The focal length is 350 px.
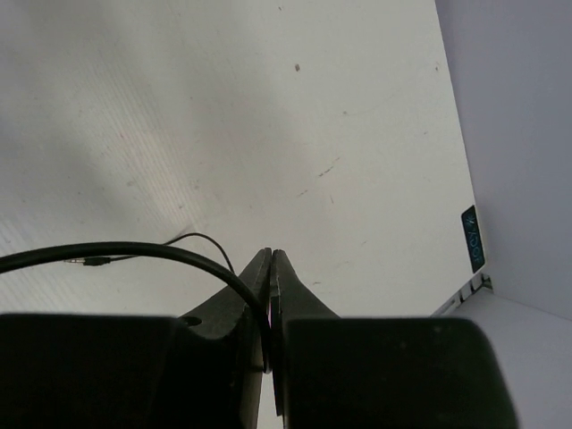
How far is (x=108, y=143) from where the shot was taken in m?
0.282

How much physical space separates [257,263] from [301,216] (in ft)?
0.836

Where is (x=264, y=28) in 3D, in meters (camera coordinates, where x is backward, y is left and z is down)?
(-0.328, 0.021, -0.181)

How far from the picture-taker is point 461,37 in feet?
1.393

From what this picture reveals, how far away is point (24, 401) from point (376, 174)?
0.419 metres

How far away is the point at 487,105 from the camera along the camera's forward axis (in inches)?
17.32

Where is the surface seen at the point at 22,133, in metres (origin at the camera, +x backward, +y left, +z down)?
(-0.255, 0.194, -0.064)

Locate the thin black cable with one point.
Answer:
[134,248]

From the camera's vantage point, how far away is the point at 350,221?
413mm

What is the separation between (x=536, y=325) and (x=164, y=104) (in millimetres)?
576

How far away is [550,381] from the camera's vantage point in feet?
1.434

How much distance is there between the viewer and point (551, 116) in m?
0.387

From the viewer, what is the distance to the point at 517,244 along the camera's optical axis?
0.503 meters

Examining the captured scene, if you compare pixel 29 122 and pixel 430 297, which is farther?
pixel 430 297

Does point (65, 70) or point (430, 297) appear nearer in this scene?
point (65, 70)

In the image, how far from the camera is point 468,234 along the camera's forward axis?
52.5 centimetres

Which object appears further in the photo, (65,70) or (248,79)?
(248,79)

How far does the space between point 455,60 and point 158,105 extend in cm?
37.3
